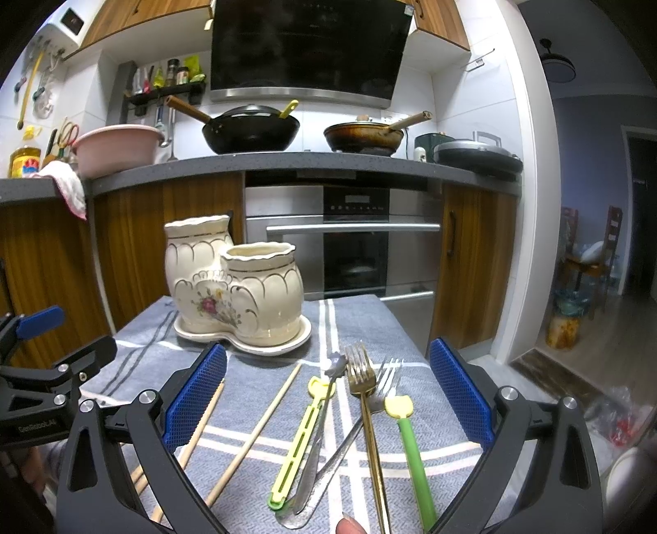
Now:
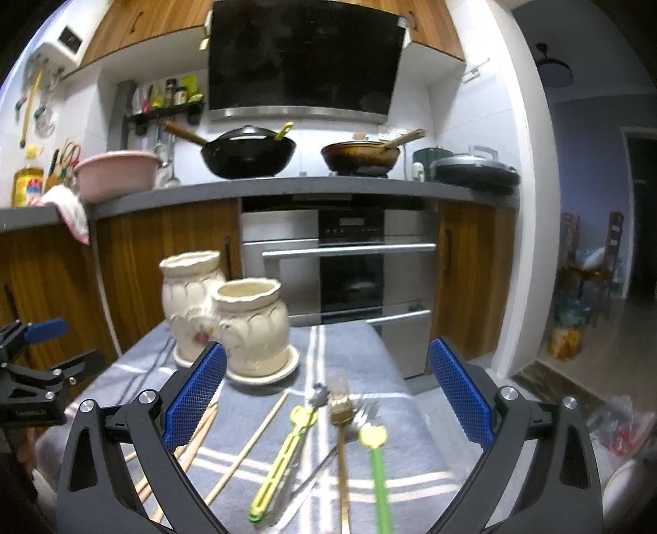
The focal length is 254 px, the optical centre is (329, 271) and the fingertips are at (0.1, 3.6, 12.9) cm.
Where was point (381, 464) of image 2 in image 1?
[412, 435]
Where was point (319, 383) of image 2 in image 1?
[335, 352]
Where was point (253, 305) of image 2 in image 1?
[268, 264]
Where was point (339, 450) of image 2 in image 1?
[365, 422]
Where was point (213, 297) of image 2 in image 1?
[223, 257]
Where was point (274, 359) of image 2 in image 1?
[286, 327]
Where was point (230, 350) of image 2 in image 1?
[240, 315]
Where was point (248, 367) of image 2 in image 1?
[259, 335]
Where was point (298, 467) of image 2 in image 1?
[321, 443]
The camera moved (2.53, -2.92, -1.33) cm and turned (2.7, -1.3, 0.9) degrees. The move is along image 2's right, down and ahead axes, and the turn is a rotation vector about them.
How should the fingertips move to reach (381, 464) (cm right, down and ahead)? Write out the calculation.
In image 1: (412, 435)
Lens distortion: too large to triangulate
Estimated depth ≈ 16.1 cm
Right of the camera ≈ 4.3 cm
Down from the camera ≈ 15.9 cm
Offset = (right, down, depth) - fingertips = (4.3, 15.9, 16.1) - (0.1, 3.6, 12.9) = (4.2, 12.3, 3.2) cm
Between the fingers? no
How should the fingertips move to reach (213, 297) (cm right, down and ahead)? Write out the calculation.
In image 1: (223, 257)
Lens distortion: too large to triangulate
Estimated depth ≈ 25.9 cm
Right of the camera ≈ -12.8 cm
Down from the camera ≈ 2.9 cm
Offset = (right, down, depth) - fingertips = (-12.8, 2.9, 25.9) - (0.1, 3.6, 12.9) = (-12.9, -0.7, 13.0) cm
Between the fingers? no
